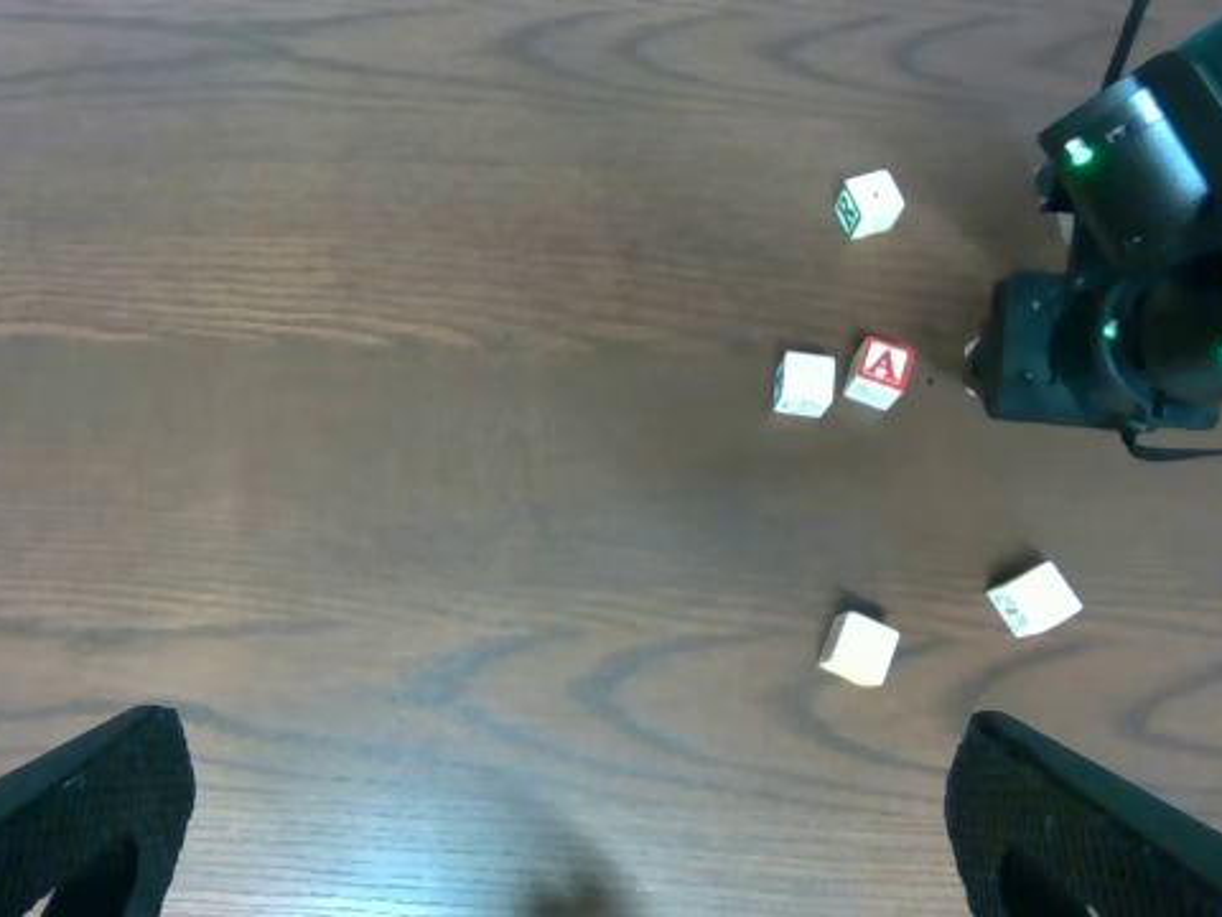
Suppose the wrist-camera picture is spun 180 degrees. Of the cube at pixel <869, 207> or the block at pixel <856, 650>, which ends up closer to the image's bottom? the cube
If this image loads line by line from the bottom up, which of the cube at pixel <869, 207> or the block at pixel <856, 650> appears on screen first? the block
